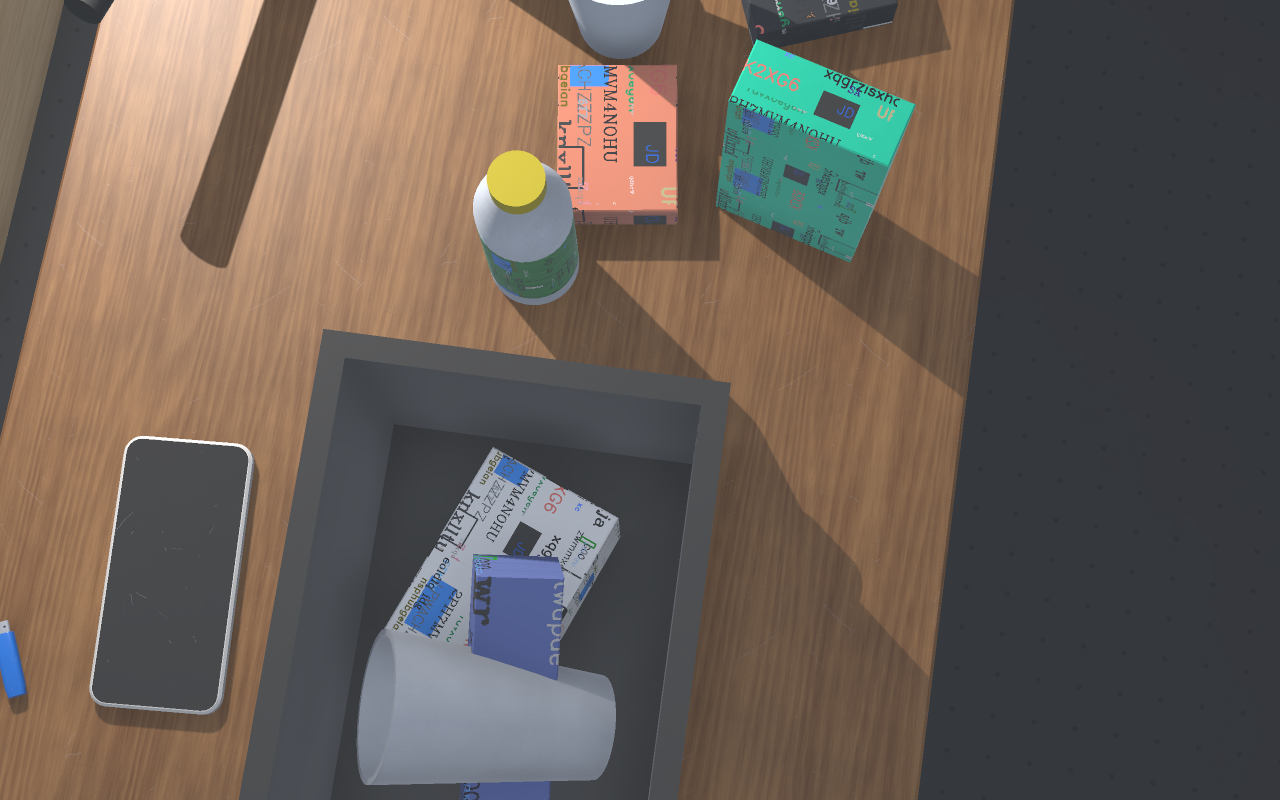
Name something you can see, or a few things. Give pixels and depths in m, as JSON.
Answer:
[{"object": "box", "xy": [807, 149], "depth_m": 0.887}]

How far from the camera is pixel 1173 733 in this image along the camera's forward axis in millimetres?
1629

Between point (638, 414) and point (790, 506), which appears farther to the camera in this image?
point (790, 506)

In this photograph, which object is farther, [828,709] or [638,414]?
[828,709]

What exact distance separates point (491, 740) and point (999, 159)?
43.03 inches

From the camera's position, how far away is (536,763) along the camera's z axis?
84.3cm

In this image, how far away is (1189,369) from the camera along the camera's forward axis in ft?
5.581

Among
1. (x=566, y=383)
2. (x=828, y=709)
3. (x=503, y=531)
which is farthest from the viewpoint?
(x=828, y=709)

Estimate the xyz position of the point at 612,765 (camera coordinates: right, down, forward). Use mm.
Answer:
(-15, 203, 964)

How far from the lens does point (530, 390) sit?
0.857 m

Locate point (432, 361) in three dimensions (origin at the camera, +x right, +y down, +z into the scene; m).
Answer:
(-0.101, -0.019, 0.841)

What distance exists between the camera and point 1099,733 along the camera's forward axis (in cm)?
162.9

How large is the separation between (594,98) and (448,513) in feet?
0.846

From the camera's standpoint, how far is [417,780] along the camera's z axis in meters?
0.830

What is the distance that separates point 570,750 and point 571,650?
134 mm

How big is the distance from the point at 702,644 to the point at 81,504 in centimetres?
36.6

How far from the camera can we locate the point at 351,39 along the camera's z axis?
1.058m

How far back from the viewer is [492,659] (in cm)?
84.8
